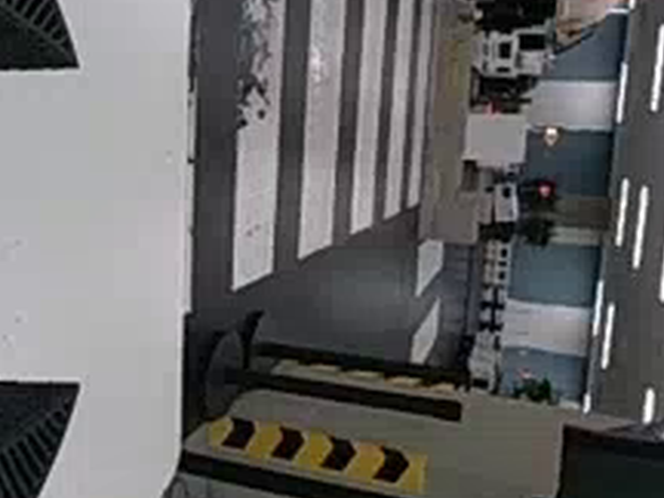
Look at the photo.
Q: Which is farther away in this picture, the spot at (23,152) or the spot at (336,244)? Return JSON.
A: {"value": "spot at (336,244)"}
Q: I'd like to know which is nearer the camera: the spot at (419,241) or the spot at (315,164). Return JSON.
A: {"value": "spot at (315,164)"}
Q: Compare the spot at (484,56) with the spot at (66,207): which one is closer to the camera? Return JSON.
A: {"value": "spot at (66,207)"}
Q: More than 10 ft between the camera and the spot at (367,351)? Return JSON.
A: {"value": true}
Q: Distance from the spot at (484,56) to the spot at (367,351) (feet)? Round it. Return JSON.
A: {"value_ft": 17}
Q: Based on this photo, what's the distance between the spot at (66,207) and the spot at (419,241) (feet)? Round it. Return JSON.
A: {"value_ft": 21}
